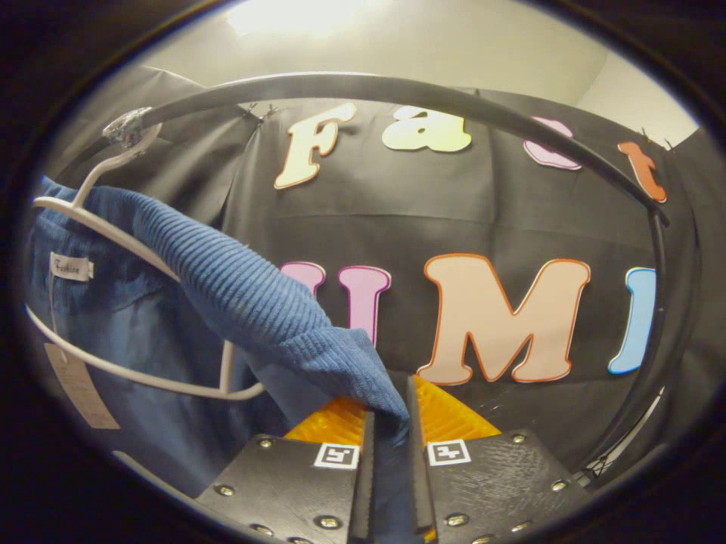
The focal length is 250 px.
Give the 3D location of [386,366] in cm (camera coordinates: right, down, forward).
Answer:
(4.5, 21.7, 45.4)

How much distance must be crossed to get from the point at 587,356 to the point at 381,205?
601mm

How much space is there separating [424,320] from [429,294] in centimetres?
5.9

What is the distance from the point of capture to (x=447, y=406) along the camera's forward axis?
90mm

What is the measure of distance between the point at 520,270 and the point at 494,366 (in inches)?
8.68

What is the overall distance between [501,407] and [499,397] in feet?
0.10

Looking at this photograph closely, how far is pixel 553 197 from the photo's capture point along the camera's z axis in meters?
0.40

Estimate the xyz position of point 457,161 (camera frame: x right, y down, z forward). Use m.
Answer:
(0.214, -0.301, 0.483)

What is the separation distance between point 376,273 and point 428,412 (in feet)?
1.31

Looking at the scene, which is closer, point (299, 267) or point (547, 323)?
point (547, 323)

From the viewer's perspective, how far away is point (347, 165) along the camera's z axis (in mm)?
584

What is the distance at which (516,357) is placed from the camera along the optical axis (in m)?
0.37

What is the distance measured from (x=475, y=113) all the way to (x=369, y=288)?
0.42 m

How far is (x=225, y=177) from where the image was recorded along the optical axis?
0.72 meters

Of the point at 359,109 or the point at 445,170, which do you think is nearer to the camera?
the point at 445,170

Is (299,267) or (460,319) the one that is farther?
(299,267)

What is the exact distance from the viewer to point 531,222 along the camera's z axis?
40.4cm

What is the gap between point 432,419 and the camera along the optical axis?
81 mm

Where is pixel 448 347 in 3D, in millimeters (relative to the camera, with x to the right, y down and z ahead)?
(158, 163, 413)

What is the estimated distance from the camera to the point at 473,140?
1.572 feet

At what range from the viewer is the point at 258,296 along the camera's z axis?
0.345ft

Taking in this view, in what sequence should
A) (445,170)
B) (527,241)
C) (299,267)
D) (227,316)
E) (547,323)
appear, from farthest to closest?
(299,267) > (445,170) > (527,241) > (547,323) > (227,316)

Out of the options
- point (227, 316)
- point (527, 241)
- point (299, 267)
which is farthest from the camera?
point (299, 267)
